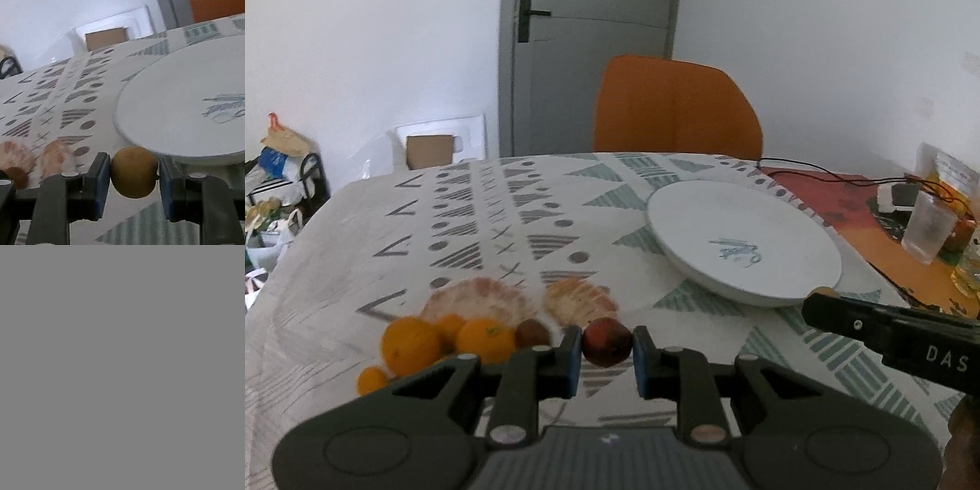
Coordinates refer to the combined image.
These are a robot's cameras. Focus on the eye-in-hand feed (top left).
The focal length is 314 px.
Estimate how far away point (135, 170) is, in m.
0.12
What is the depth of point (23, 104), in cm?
48.0
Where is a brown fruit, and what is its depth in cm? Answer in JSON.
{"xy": [134, 172], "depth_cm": 12.1}
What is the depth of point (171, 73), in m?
0.35
